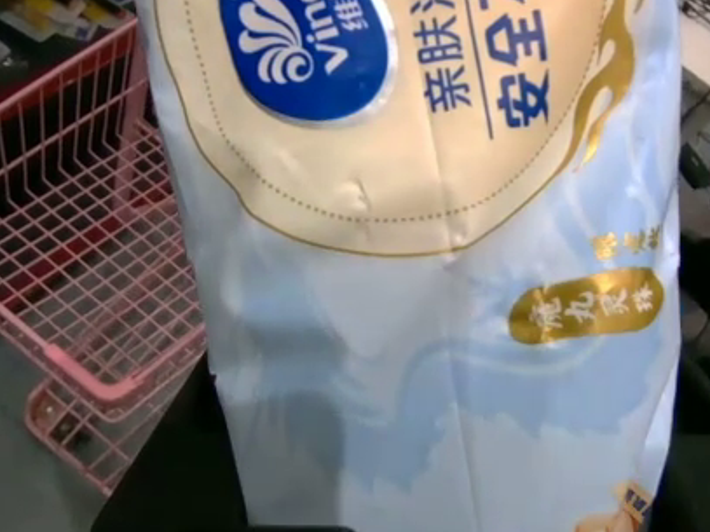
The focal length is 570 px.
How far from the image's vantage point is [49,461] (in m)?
1.122

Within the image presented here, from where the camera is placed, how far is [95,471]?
1086 mm

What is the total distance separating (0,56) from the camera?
885 millimetres

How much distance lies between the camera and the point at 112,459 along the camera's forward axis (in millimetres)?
1110

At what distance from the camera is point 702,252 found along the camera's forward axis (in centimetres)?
155.0

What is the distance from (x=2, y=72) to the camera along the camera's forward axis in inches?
34.77

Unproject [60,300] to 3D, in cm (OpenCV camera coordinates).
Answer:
(-62.0, 7.5, 123.0)

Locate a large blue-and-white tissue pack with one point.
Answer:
[423,229]

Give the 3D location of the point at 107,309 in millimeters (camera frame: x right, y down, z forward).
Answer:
(-529, 95, 1244)

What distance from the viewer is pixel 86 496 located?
3.664 ft

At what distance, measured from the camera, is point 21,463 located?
1106 millimetres
